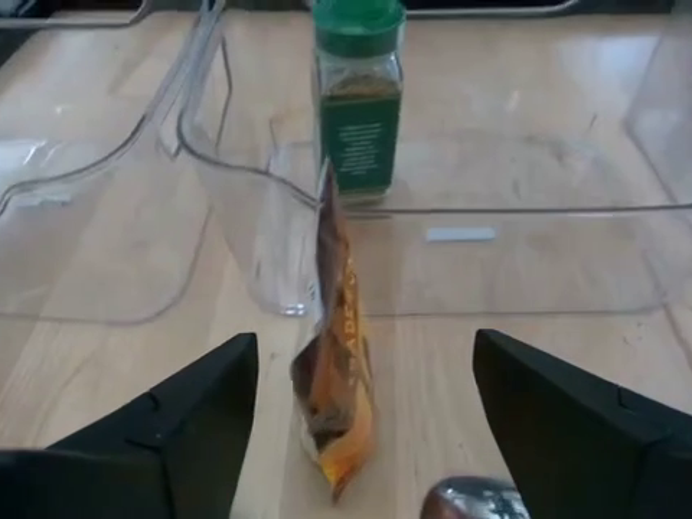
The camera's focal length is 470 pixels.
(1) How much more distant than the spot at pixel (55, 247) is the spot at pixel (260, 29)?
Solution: About 172 millimetres
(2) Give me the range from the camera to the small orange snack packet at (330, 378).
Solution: About 110 millimetres
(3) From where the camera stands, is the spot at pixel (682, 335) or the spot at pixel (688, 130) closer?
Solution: The spot at pixel (682, 335)
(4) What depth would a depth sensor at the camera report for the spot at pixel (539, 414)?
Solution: About 81 millimetres
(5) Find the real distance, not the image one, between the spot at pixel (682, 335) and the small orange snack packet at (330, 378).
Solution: About 212 millimetres
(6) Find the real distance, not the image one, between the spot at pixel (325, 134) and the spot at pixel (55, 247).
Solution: About 172 millimetres
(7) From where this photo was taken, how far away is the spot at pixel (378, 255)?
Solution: About 267 millimetres
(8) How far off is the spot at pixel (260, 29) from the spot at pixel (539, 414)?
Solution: About 448 millimetres
